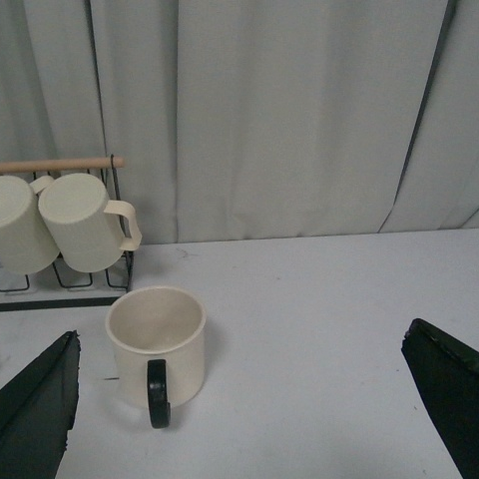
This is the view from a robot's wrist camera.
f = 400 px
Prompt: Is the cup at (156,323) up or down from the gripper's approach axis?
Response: Down.

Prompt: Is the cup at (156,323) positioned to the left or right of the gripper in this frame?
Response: Left!

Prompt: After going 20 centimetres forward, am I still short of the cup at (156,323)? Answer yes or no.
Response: Yes.

